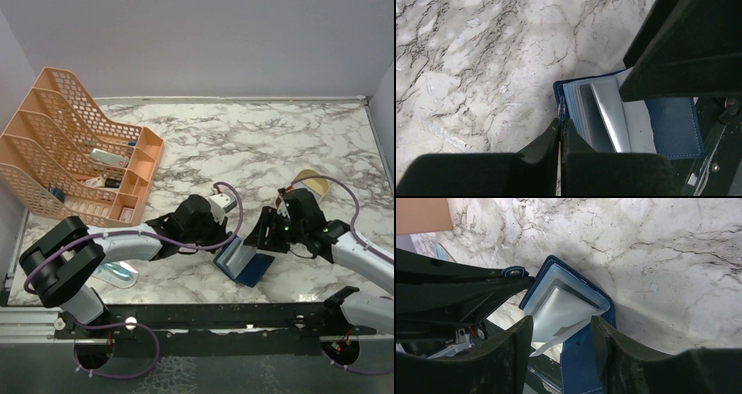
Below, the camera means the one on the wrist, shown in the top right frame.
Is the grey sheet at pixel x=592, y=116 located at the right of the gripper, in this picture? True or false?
True.
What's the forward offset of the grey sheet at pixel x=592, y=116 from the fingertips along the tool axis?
About 0.3 inches.
